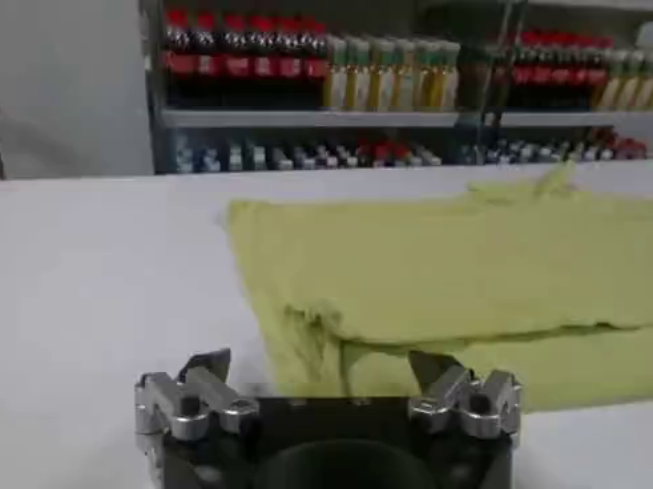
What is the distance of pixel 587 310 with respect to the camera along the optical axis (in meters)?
0.327

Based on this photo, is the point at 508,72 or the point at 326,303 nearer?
the point at 326,303

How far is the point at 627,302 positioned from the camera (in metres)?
0.342

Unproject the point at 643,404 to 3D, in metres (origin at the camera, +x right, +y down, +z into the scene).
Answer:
(0.173, 0.088, 0.252)

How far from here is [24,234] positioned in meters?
0.363

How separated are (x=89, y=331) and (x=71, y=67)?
5.296ft

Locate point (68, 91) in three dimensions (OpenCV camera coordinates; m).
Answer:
(-0.942, -0.561, 1.534)

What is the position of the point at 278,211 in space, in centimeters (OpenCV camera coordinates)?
(-4.8, -3.2, 43.5)

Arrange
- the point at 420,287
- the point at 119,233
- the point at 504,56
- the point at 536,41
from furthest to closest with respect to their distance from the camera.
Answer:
1. the point at 536,41
2. the point at 504,56
3. the point at 119,233
4. the point at 420,287

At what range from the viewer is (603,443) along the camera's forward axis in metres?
0.224

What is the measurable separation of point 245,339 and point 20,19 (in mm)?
1710

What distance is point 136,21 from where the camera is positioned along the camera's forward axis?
1.489m

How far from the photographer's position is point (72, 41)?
147.0 cm

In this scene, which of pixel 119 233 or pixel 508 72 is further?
pixel 508 72

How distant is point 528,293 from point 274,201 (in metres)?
0.257

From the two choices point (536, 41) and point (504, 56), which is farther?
point (536, 41)

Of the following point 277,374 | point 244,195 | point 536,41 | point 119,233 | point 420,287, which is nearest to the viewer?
point 277,374

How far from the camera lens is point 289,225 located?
415 millimetres

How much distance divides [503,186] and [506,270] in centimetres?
21.9

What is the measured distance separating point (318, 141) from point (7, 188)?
3.825ft

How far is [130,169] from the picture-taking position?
1714 mm

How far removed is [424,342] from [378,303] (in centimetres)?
4.7

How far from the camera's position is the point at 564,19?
1721 millimetres
